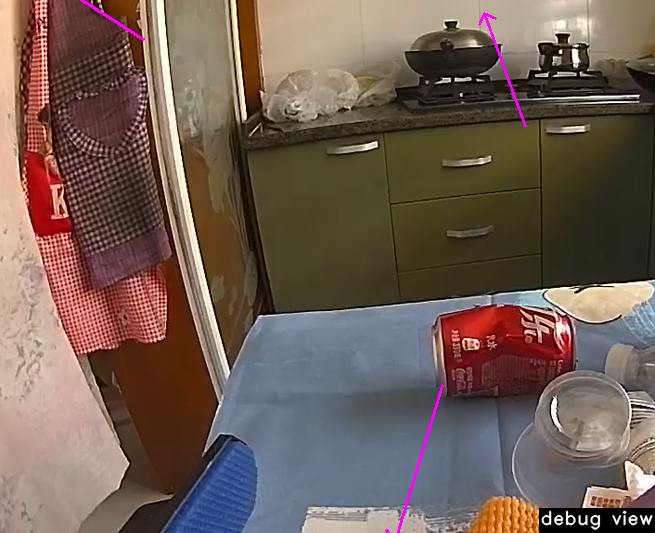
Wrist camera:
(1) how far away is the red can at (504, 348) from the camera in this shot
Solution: Around 42.5 centimetres.
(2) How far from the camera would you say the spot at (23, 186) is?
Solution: Around 103.4 centimetres.
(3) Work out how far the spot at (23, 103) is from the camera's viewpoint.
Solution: Around 101.0 centimetres.
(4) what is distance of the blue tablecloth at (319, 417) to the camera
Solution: Around 46.5 centimetres.
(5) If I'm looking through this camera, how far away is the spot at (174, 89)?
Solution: Around 112.3 centimetres.
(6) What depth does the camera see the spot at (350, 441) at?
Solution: Around 43.1 centimetres.
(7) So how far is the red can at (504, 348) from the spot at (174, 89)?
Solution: Around 94.0 centimetres.
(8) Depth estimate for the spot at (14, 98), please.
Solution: Around 97.9 centimetres.
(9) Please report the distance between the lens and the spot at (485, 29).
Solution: Around 196.7 centimetres.
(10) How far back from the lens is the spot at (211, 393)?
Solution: Around 126.5 centimetres.
